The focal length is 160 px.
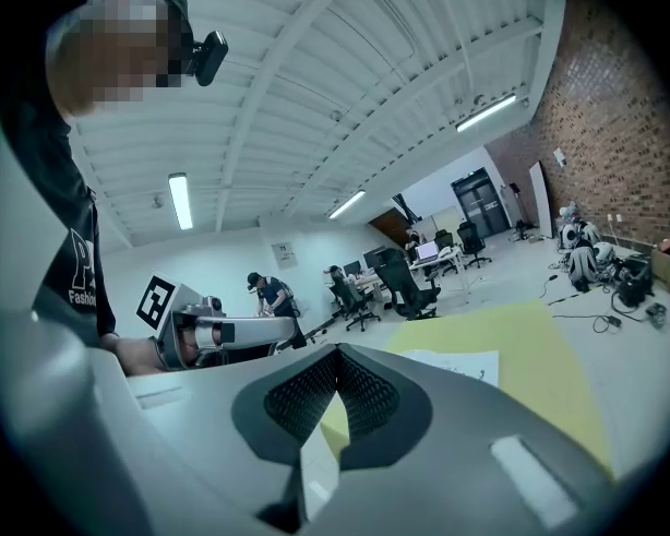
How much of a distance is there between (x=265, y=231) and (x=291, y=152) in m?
1.914

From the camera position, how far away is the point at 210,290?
8.678 ft

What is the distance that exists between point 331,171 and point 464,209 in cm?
522.2

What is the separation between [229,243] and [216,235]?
1.089 feet

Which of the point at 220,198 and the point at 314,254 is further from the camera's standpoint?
the point at 314,254

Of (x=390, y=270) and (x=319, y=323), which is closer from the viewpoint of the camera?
(x=390, y=270)

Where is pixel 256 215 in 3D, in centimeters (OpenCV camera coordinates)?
(-176.2, -117.3, 345.7)

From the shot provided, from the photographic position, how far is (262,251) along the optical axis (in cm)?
346.5

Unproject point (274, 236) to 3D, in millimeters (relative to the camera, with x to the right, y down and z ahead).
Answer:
(-1368, -711, 3592)

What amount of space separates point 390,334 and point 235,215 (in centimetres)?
362.4

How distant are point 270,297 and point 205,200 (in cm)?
193.2

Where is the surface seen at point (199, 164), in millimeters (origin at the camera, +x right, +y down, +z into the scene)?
(-1707, -1282, 1529)

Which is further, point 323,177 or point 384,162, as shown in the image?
point 384,162

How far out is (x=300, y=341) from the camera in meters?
2.678

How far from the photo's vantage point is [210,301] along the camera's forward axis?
0.625 feet

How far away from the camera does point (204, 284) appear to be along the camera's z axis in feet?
8.580

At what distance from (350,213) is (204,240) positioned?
3.795 metres

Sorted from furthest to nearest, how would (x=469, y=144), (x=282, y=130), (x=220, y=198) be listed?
(x=469, y=144) > (x=220, y=198) > (x=282, y=130)

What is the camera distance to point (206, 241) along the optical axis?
281.6 cm

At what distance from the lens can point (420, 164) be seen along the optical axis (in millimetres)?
3150

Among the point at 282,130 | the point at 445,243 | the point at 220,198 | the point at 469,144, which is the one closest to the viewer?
the point at 282,130

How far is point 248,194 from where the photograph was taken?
2636mm

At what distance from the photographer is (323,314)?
376.2cm
